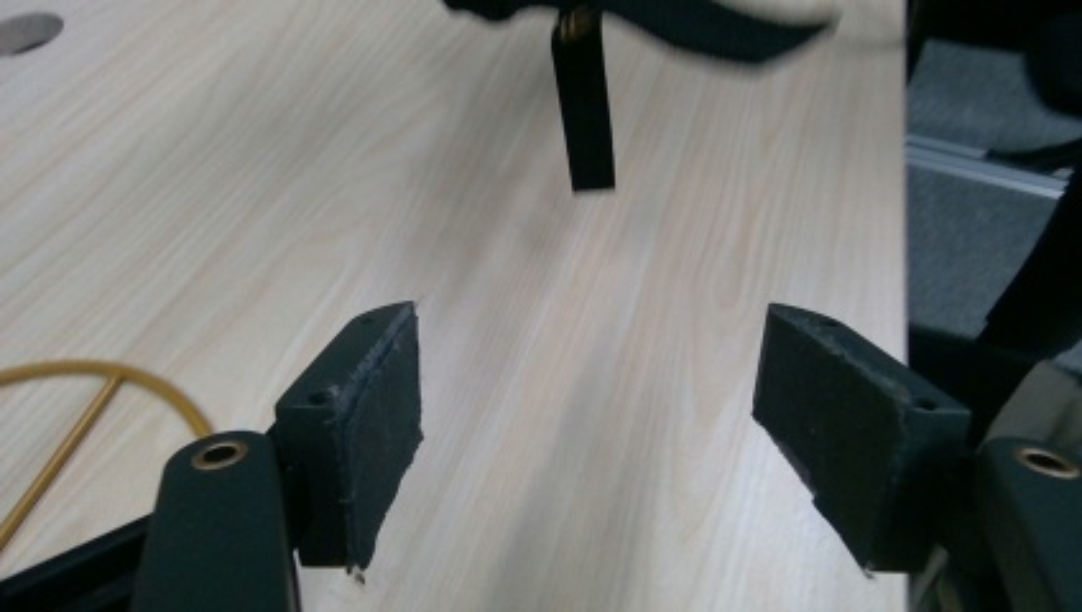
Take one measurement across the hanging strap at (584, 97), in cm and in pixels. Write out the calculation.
True span ≈ 1.6 cm
Edges: (561, 100), (607, 96)
Span in pixels = √((607 - 561)² + (100 - 96)²) = 46 px
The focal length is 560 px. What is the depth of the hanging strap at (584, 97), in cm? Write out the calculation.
Depth = focal length · true span / span in pixels = 560 · 1.6 / 46 = 19.5 cm
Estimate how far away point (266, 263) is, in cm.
24.2
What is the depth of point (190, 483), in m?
0.06
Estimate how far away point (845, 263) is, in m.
0.24
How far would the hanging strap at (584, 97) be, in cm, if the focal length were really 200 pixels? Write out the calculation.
Depth = focal length · true span / span in pixels = 200 · 1.6 / 46 = 7.0 cm
